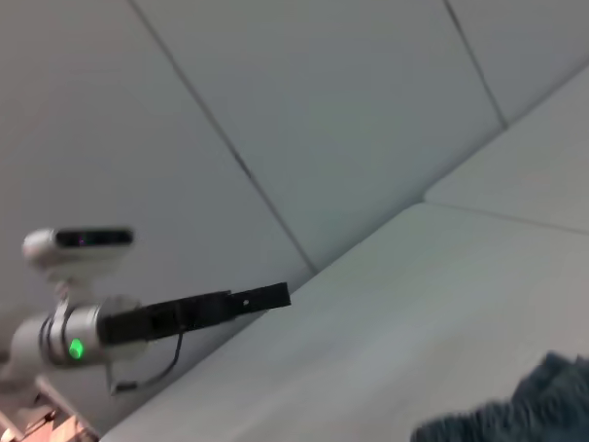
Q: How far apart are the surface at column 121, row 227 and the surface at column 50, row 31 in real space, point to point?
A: Approximately 25.3 centimeters
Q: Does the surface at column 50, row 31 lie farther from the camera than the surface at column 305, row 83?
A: No
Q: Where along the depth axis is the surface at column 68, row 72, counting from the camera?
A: Approximately 72.5 centimeters
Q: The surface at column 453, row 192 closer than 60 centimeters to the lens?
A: No
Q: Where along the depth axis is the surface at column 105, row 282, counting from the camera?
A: Approximately 80.0 centimeters
